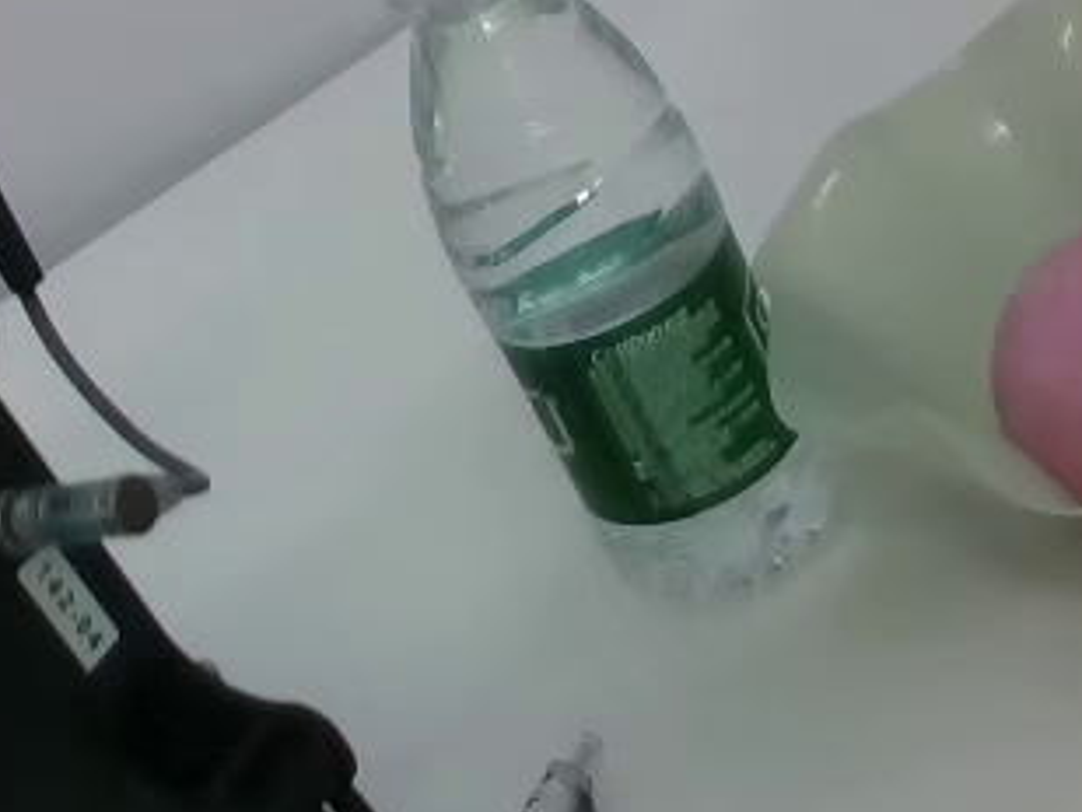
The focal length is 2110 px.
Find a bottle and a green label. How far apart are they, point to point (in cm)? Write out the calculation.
Bottle: at (569, 180), depth ≈ 44.5 cm
Green label: at (660, 421), depth ≈ 46.8 cm
Difference in the image plane ≈ 5.4 cm
Depth difference = 46.8 − 44.5 = 2.3 cm
Distance = √(difference in the image plane² + depth difference²) = √(5.4² + 2.3²) = 5.9 cm
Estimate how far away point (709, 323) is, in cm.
46.2
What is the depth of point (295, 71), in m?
0.892
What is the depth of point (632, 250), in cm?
45.1
